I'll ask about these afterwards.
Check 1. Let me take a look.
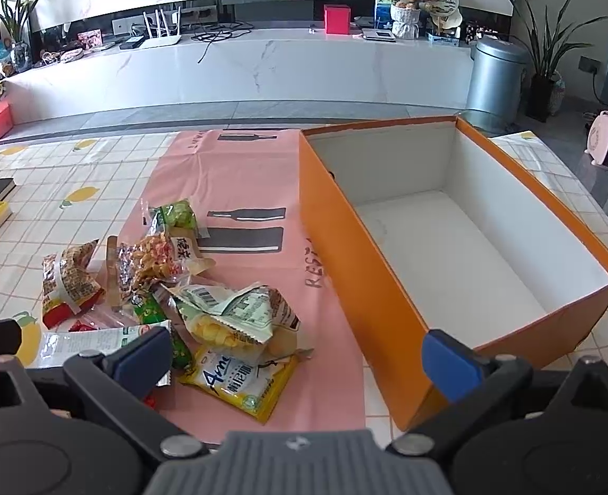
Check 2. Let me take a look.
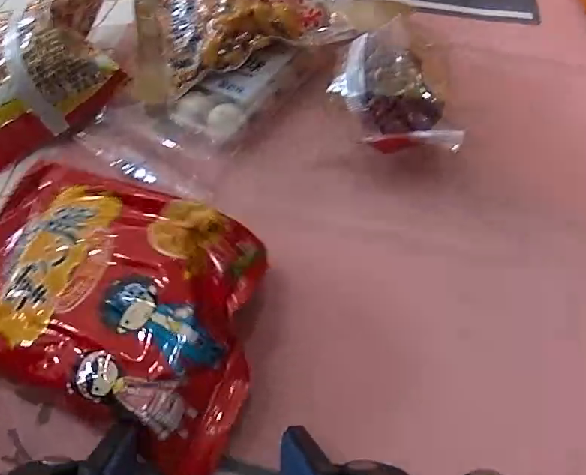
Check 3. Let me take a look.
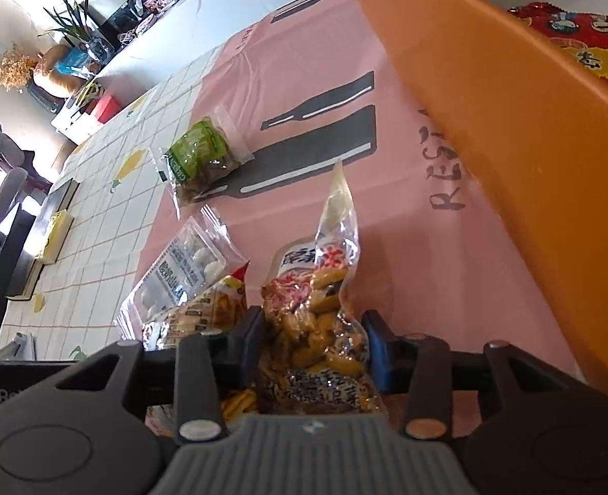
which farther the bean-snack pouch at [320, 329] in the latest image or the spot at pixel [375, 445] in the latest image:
The bean-snack pouch at [320, 329] in the latest image.
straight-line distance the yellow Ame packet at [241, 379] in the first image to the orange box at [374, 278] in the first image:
13 cm.
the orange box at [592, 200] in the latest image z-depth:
5 cm.
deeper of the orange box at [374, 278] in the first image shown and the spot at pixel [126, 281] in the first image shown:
The spot at pixel [126, 281] in the first image shown.
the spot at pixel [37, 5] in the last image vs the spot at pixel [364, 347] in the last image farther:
The spot at pixel [37, 5] in the last image.
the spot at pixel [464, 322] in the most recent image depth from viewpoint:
14 cm.
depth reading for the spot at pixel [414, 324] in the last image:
16 cm.
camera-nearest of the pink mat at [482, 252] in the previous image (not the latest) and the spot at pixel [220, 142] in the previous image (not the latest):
The pink mat at [482, 252] in the previous image (not the latest).
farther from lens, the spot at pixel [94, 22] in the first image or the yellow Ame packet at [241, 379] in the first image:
The spot at pixel [94, 22] in the first image.
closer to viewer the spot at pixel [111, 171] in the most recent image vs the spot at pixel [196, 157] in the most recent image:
The spot at pixel [196, 157] in the most recent image.
